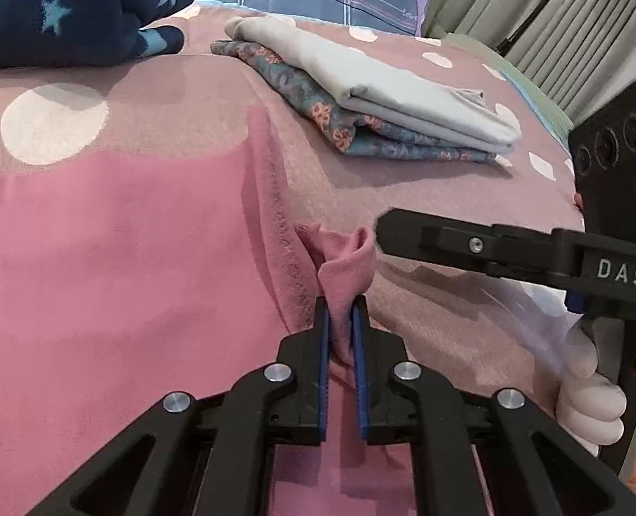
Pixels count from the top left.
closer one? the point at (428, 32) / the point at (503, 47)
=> the point at (503, 47)
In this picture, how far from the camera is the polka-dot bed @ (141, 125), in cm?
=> approximately 14.9 centimetres
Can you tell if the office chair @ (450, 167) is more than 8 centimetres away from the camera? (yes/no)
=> no office chair visible
